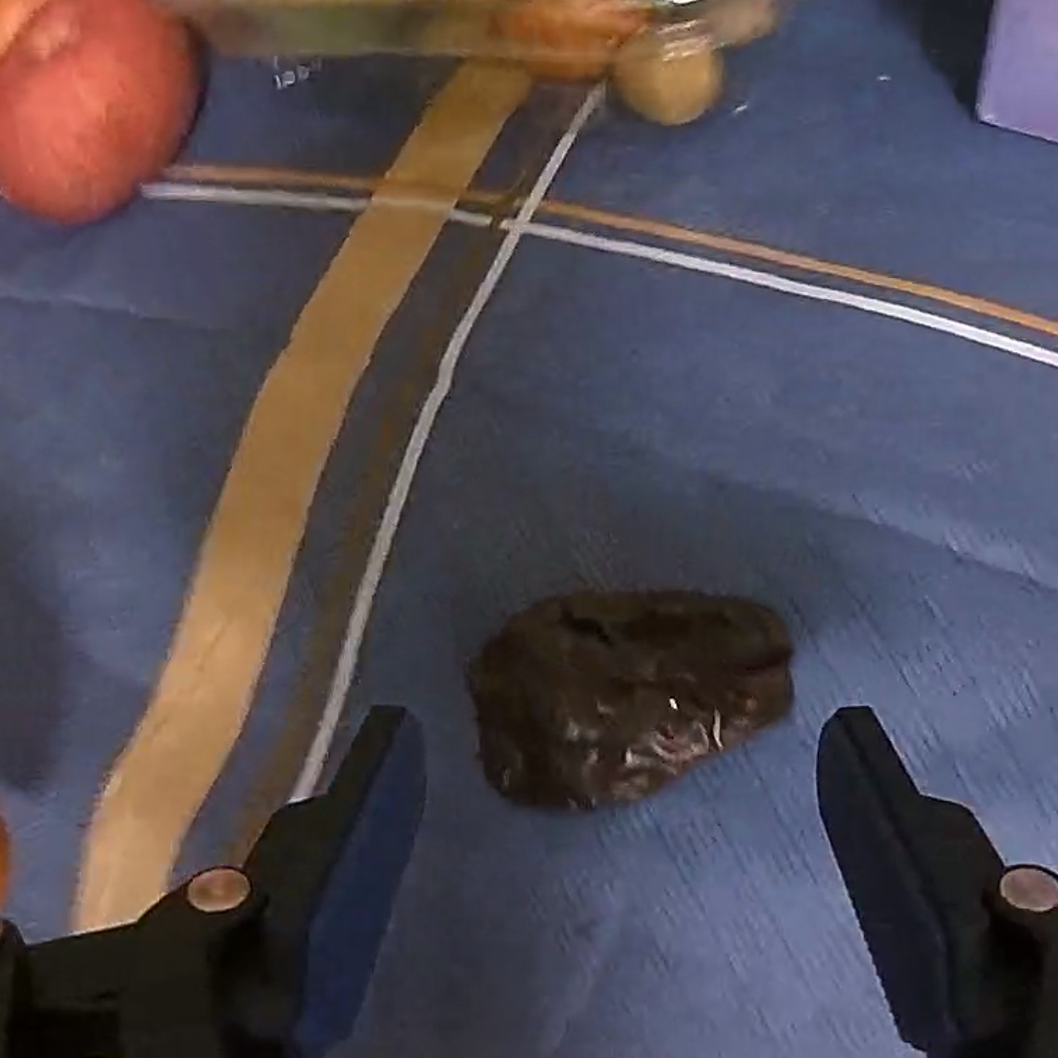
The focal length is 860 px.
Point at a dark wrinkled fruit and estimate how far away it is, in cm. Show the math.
Pixel: (598, 695)
Edges: (477, 716), (788, 670)
Size in pixels = √((788 - 477)² + (716 - 670)²) = 314 px
Actual size ≈ 5.2 cm
Depth = focal length · actual size / size in pixels = 860 · 5.2 / 314 = 14.2 cm
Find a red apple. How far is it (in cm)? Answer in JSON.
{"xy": [94, 95], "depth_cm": 19.1}
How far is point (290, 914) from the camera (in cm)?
7.3
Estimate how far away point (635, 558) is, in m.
0.164
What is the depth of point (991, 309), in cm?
17.0
